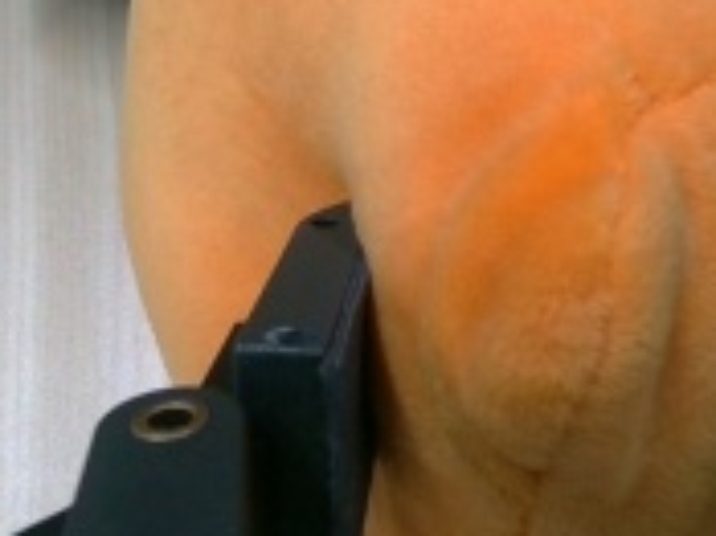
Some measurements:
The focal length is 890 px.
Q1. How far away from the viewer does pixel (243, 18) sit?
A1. about 9.5 cm

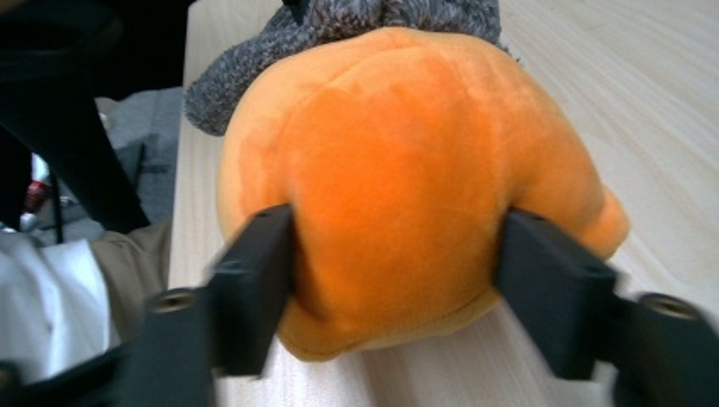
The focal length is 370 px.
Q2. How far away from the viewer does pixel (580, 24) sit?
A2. about 28.7 cm

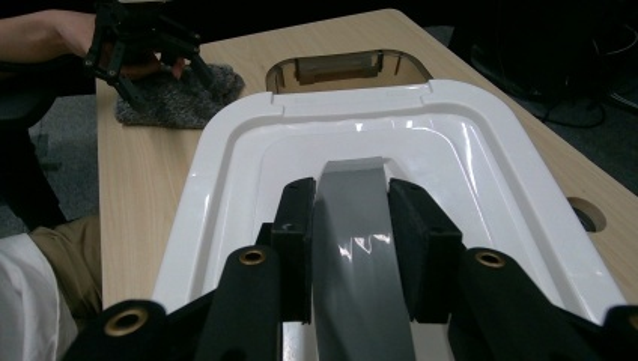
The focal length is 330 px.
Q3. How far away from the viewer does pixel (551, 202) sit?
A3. about 13.4 cm

